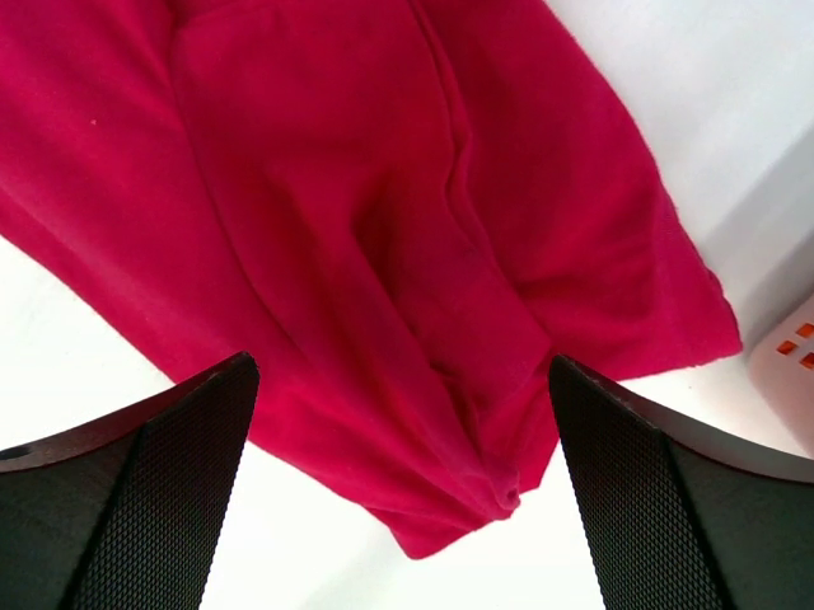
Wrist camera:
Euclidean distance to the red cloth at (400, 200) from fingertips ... 58 mm
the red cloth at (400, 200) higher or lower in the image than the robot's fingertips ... higher
